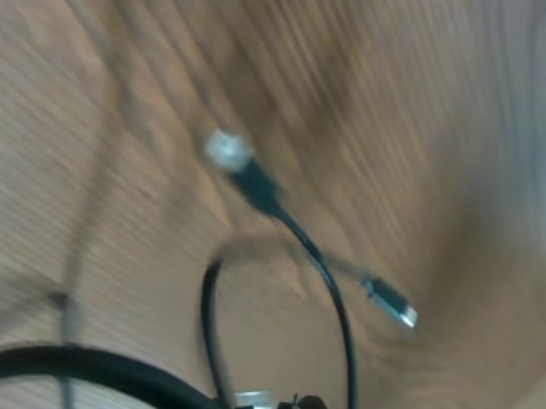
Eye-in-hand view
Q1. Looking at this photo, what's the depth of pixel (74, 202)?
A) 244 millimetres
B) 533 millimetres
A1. A

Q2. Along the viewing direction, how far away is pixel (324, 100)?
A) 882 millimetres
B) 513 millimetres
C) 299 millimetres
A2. C

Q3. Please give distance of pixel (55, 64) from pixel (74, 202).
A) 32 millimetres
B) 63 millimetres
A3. B

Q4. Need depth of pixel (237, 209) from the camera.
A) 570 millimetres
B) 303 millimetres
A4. B

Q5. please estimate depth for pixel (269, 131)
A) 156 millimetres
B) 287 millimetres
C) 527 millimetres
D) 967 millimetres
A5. B

